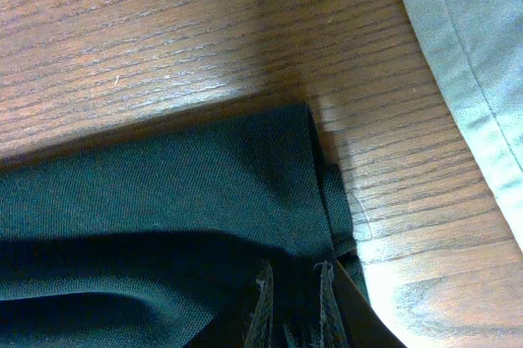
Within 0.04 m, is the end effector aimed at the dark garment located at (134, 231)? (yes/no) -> No.
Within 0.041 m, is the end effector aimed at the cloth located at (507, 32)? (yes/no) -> No.
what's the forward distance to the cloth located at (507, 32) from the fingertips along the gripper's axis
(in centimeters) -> 4.7 cm.
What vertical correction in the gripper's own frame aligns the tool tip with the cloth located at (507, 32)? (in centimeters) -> Up by 6.6 cm.
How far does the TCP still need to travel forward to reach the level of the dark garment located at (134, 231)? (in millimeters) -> 40 mm.
